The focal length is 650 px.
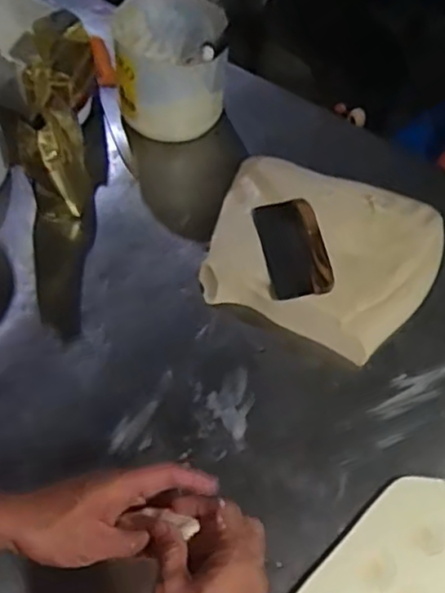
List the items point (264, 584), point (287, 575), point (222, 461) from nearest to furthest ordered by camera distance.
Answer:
point (264, 584) < point (287, 575) < point (222, 461)

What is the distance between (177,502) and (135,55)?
2.637 ft

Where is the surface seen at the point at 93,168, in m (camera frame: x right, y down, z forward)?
(-0.190, -0.186, 0.977)

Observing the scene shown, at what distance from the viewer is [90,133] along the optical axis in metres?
0.99

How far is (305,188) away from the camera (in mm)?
916

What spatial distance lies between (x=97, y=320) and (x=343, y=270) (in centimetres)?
32.6

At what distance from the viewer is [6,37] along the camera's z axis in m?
1.07

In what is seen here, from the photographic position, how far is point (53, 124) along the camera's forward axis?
0.84m

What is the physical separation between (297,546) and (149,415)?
0.739ft

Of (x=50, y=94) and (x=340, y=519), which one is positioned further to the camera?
(x=50, y=94)

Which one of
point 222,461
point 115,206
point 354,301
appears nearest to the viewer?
point 222,461

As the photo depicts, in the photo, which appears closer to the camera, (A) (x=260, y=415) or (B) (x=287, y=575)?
(B) (x=287, y=575)

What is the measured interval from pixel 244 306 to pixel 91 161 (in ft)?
1.08

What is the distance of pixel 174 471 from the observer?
0.53 m

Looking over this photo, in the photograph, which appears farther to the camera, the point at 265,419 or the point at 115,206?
the point at 115,206

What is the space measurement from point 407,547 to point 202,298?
1.305ft

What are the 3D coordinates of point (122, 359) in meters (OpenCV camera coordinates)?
(-0.129, 0.082, 0.833)

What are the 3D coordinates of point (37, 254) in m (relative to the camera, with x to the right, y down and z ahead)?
(-0.271, -0.059, 0.953)

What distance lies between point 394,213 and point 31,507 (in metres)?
0.63

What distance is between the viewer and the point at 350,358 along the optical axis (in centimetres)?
82.1

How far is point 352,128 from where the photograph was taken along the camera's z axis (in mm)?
1060

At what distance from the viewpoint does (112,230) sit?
963mm

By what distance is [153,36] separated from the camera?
41.44 inches
